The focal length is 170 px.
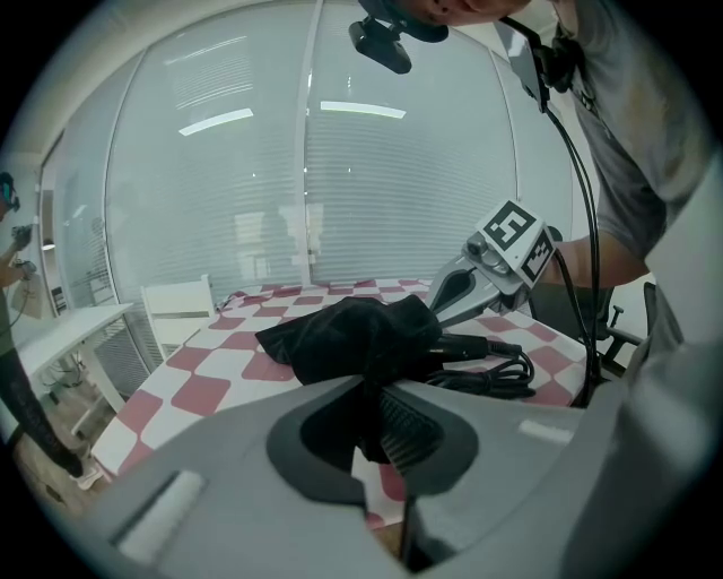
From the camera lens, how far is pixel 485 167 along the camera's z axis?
2.013ft

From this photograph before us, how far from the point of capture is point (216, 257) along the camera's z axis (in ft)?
1.644

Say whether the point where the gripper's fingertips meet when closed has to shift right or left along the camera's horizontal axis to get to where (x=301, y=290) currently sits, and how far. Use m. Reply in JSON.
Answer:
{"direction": "left", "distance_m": 0.213}

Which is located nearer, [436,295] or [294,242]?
[436,295]

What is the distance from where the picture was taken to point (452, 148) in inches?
22.03

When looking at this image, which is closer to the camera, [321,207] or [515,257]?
[515,257]

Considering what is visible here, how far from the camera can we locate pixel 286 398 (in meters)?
0.068

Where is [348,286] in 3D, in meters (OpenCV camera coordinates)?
(-0.053, -0.018, 0.598)

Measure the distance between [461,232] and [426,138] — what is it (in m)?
0.431

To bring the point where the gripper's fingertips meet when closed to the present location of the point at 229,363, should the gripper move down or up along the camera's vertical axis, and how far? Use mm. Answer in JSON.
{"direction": "down", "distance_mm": 60}

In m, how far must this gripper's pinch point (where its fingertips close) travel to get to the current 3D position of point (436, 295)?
0.163

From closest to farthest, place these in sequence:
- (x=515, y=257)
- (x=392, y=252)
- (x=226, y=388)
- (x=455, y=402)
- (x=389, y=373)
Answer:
(x=455, y=402) < (x=389, y=373) < (x=515, y=257) < (x=226, y=388) < (x=392, y=252)

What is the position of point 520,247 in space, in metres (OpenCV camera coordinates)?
(0.167, -0.048, 0.141)

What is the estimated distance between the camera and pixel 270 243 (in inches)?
21.11

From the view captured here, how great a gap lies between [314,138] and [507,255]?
66.1 cm

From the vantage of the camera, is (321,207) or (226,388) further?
(321,207)

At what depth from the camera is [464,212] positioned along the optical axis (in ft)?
2.180

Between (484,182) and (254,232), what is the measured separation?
1013 mm

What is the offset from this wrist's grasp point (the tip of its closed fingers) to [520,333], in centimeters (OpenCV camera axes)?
(31.7, 3.3, 16.5)

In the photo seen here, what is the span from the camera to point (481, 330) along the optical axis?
0.990ft

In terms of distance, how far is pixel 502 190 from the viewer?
26.33 inches

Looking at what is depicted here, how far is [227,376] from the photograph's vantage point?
19.2 centimetres

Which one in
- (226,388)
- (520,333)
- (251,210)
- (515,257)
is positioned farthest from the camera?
(251,210)

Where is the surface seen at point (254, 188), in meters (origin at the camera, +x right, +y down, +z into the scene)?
(-0.365, -0.348, 0.464)

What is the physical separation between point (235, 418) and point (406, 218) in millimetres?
700

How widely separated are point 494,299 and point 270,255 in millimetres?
625

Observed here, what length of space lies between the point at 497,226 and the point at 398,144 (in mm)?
595
